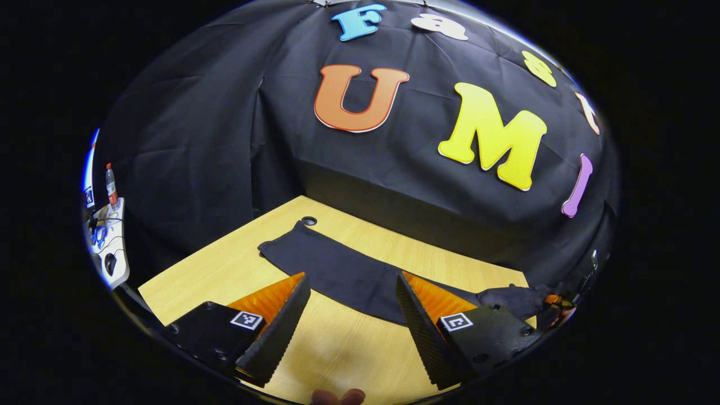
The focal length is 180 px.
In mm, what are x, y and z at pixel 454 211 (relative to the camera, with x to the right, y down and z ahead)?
(301, 20, 511)

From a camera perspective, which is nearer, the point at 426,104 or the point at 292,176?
the point at 426,104

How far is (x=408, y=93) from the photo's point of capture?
1.410 ft

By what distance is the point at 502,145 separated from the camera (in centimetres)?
37.5

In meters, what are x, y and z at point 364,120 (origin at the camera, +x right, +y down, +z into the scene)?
(0.017, -0.305, 0.508)

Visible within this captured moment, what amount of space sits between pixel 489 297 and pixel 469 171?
0.424 meters

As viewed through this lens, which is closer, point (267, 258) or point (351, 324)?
point (351, 324)

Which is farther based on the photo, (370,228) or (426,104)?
(370,228)

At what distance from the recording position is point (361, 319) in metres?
0.290

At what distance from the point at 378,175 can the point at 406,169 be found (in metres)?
0.091

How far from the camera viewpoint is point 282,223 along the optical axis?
534 mm

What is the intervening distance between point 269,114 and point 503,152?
84.5cm

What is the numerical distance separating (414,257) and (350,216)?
0.953 ft

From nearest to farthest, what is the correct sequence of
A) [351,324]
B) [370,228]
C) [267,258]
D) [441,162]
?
[351,324]
[267,258]
[441,162]
[370,228]

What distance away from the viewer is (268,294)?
3.90 inches

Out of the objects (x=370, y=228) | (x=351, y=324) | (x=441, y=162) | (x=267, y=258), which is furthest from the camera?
(x=370, y=228)

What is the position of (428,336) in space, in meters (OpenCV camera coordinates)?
(0.036, 0.075, 0.064)

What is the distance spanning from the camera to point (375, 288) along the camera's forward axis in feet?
1.225

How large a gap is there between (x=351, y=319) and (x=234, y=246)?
0.349 meters

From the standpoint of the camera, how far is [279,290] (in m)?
0.108

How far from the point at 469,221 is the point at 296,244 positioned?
0.528m

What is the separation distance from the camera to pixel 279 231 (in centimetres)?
49.4

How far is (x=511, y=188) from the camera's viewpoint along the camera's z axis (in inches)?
16.00
